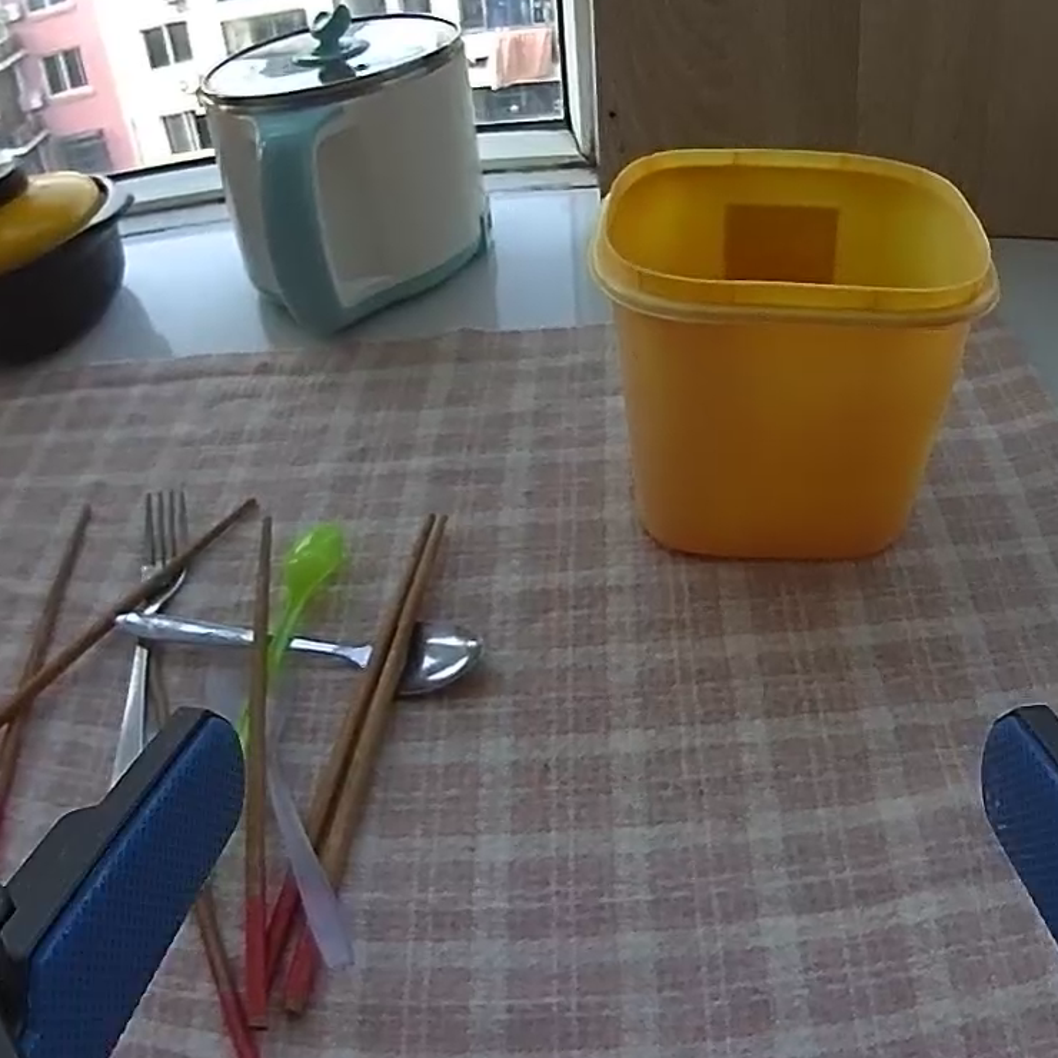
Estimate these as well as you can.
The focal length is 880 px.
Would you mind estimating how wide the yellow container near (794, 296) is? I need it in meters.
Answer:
0.121 m
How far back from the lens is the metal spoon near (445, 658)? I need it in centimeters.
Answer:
32.9 cm
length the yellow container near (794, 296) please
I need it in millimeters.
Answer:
172 mm
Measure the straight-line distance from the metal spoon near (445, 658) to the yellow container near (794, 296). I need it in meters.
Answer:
0.186 m
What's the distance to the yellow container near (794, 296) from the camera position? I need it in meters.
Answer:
0.270 m
